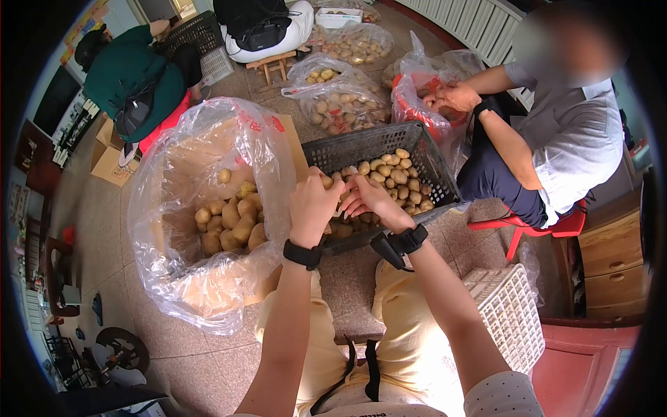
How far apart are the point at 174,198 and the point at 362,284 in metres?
0.725

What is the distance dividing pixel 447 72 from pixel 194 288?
3.986ft

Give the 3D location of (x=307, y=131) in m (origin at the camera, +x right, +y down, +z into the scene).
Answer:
(-0.122, -0.431, 0.984)

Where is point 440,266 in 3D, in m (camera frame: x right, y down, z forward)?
(0.167, 0.071, 0.294)

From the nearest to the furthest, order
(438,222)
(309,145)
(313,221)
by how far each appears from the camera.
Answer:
(313,221) < (309,145) < (438,222)

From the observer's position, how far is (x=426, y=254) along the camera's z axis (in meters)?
0.303

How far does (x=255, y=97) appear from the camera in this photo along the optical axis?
106.5cm

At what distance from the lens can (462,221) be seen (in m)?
0.863

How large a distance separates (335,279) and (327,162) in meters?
0.452

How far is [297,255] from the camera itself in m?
0.287

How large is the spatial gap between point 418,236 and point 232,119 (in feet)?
1.735

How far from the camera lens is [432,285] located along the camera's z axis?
293 millimetres

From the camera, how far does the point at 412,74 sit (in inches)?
26.40

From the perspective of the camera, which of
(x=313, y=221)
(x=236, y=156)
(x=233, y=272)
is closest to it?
(x=313, y=221)

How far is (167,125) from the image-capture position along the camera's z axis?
717 mm

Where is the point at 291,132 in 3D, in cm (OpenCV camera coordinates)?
(-10.8, -23.3, 53.3)

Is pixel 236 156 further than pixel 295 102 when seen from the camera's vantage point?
No

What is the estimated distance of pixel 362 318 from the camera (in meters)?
0.778

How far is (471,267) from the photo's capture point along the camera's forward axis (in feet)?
2.661

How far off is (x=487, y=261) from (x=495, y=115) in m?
0.722

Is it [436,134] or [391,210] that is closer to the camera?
[391,210]

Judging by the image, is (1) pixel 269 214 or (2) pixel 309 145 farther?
(2) pixel 309 145

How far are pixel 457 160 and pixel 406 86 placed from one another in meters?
0.451
